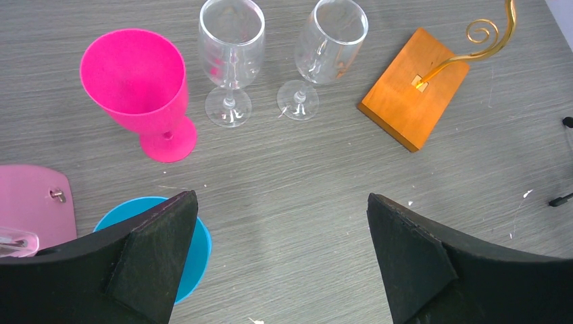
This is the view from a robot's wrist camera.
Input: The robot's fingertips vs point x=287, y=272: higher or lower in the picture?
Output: higher
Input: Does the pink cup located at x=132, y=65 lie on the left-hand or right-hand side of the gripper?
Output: left
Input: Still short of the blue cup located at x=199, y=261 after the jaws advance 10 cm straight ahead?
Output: no
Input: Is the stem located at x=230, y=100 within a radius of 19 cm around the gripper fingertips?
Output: no
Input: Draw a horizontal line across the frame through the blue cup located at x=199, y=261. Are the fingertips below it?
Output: no
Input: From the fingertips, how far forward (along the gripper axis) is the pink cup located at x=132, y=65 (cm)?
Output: 17.4
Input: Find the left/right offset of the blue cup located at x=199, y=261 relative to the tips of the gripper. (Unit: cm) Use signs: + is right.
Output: -9.8
